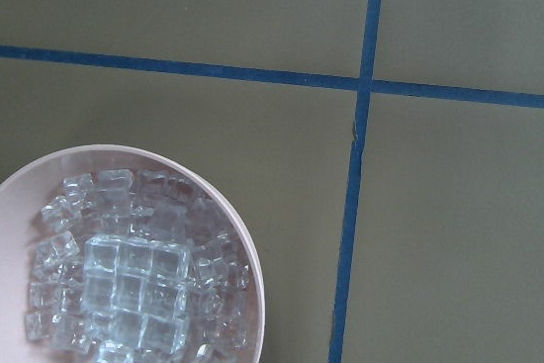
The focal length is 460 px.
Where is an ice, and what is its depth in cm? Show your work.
Position in the image: (40, 318)
Opposite edges: (38, 311), (41, 339)
Apparent size = √((41 − 38)² + (339 − 311)²) = 28 px
Actual size ≈ 2.0 cm
Depth = focal length × actual size / apparent size = 460 × 2.0 / 28 = 32.9 cm
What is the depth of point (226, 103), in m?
0.373
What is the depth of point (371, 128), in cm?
36.2
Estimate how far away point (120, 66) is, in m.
0.382
